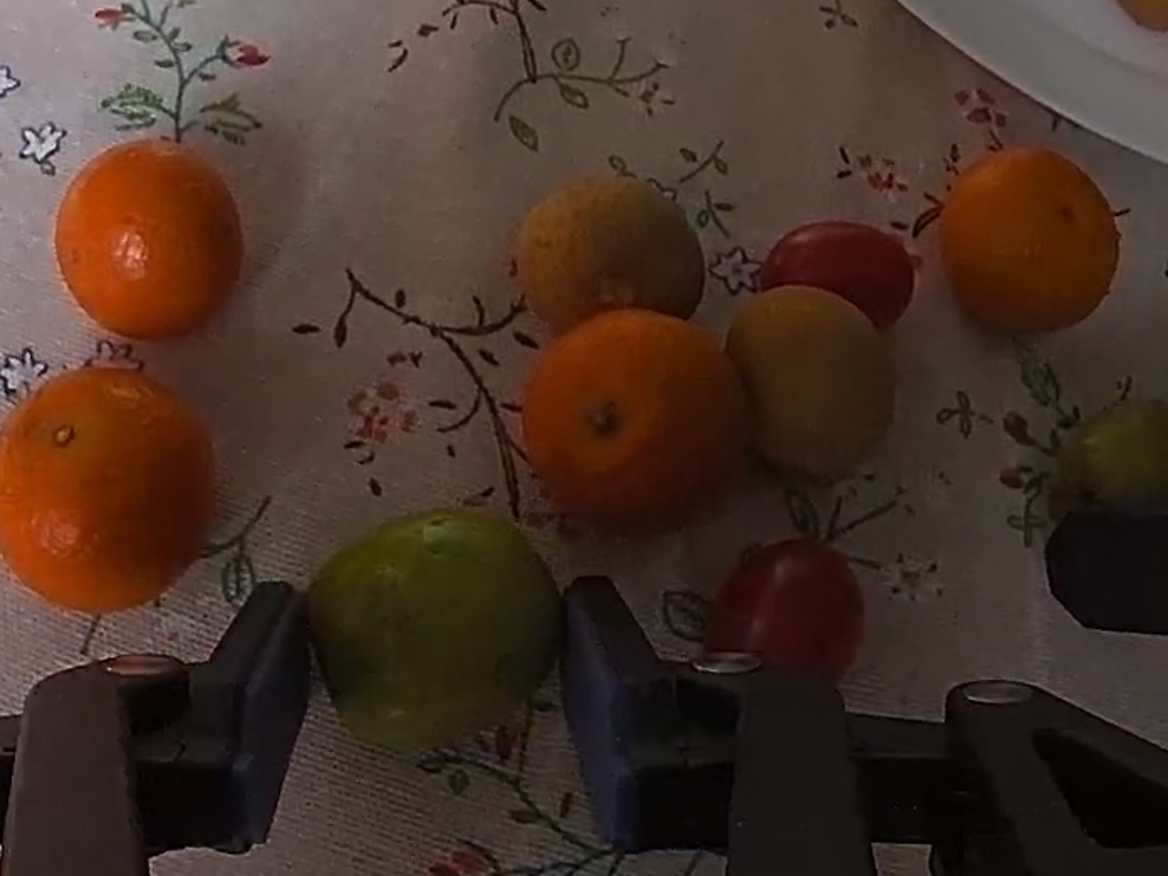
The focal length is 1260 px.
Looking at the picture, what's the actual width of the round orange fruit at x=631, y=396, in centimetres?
Approximately 3.2 centimetres.
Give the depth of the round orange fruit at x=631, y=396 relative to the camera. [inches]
About 6.6 inches from the camera.
